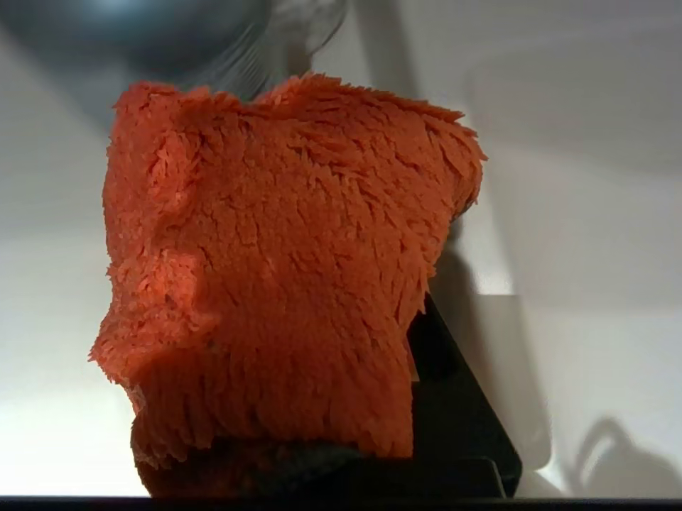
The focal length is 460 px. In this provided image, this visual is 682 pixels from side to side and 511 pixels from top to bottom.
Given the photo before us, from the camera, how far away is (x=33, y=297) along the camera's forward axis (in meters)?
0.226

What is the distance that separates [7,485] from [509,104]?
310 mm

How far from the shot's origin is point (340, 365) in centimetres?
6.6

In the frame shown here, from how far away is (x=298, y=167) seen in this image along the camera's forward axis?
0.072 meters

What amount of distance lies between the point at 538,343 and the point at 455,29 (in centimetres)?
16.3

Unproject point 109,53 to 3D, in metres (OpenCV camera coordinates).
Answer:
(-0.061, -0.053, 0.118)

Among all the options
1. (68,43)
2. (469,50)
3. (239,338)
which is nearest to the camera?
(239,338)

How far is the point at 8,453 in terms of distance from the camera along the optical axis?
211 mm

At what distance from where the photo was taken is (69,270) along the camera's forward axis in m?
0.230

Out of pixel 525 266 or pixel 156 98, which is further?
pixel 525 266

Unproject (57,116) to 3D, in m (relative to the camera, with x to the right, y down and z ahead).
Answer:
(-0.159, -0.078, 0.248)

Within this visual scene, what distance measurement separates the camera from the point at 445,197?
8.4 centimetres

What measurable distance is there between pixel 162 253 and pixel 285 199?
20 millimetres

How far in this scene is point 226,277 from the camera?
0.215 ft

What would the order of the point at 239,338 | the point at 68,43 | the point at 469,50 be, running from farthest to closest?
the point at 469,50 → the point at 68,43 → the point at 239,338

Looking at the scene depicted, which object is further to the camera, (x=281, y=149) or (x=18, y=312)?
(x=18, y=312)

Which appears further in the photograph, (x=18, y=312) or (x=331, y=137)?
(x=18, y=312)

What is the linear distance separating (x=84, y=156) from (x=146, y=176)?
0.206 metres

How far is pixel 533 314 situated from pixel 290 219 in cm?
21.9

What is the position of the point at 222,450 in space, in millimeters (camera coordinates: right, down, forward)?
(-17, 28, 64)

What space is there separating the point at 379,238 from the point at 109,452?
0.684ft

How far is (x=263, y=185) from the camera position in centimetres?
7.0

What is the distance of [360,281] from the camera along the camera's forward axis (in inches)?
2.71
